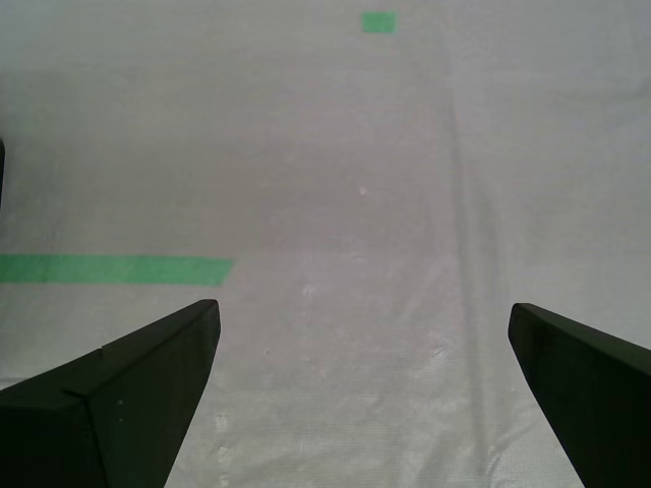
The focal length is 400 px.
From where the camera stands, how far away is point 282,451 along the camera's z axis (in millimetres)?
235

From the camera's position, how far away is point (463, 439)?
24.5 centimetres

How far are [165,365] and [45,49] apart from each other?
32.9cm

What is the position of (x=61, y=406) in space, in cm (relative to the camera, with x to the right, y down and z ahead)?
(-3.7, 2.2, 5.3)

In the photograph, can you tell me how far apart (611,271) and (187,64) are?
35.1cm

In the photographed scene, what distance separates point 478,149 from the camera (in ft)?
0.98

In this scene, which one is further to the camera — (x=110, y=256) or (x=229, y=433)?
(x=110, y=256)

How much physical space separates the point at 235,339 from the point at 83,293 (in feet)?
0.33

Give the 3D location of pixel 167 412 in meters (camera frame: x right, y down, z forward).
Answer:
(-0.033, 0.033, 0.078)

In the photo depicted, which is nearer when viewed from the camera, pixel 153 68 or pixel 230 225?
pixel 230 225

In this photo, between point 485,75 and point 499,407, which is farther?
point 485,75

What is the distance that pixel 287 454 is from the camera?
9.26 inches

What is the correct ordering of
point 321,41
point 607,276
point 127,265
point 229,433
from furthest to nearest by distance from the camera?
1. point 321,41
2. point 607,276
3. point 127,265
4. point 229,433

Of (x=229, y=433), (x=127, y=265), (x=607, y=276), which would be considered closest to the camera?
(x=229, y=433)

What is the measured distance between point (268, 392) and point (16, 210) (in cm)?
20.6

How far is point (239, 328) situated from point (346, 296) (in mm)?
73

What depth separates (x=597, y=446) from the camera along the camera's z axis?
0.08 m

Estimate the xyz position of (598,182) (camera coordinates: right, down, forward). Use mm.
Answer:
(205, -49, 298)

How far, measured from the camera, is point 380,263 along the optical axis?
27.0cm

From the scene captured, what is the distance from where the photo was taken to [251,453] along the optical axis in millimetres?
234

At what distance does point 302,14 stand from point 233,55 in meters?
0.07

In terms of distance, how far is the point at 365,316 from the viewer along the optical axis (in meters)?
0.26

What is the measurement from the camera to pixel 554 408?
0.09m
